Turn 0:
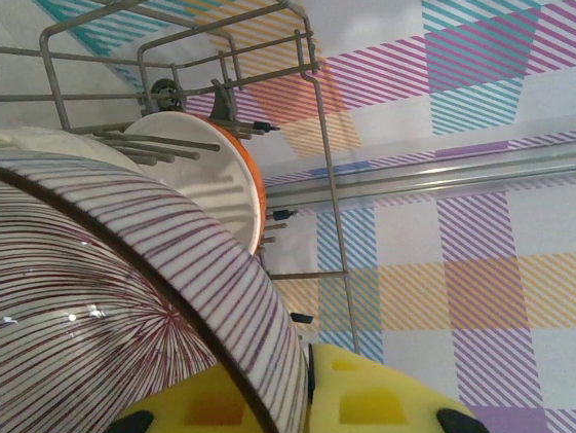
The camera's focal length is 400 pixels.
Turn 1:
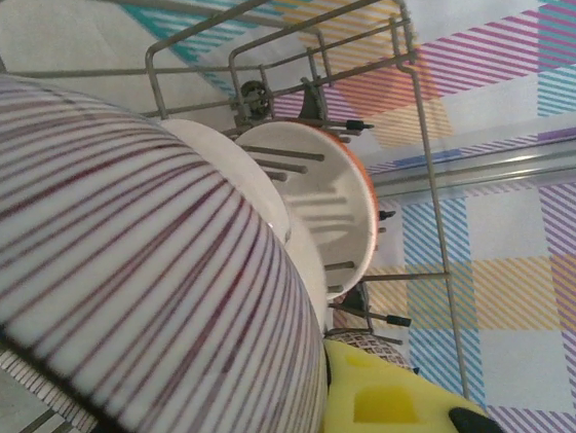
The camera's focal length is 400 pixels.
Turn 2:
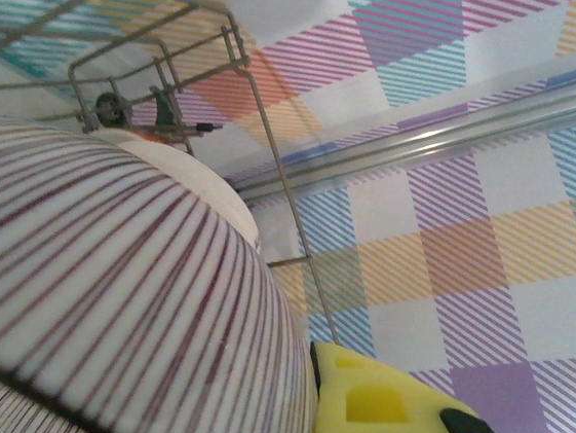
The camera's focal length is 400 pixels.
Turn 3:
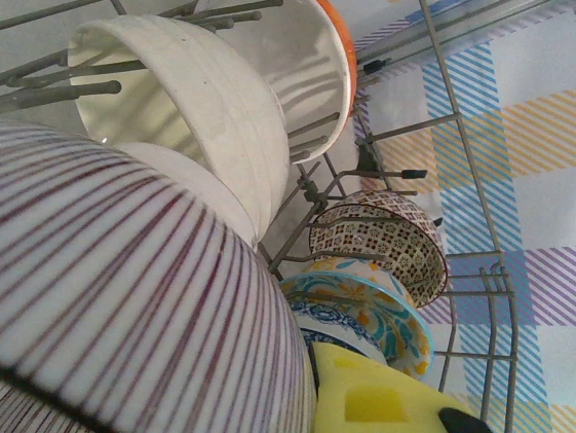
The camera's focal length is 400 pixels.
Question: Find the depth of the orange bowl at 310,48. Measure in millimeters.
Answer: 264 millimetres.

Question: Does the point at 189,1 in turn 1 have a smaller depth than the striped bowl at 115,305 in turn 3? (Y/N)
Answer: N.

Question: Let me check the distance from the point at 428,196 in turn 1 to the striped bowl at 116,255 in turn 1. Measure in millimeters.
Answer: 576 millimetres.

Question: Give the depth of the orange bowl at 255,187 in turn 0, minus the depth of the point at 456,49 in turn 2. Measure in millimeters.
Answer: -159 millimetres.

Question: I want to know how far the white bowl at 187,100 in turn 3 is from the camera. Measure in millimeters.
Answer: 127 millimetres.

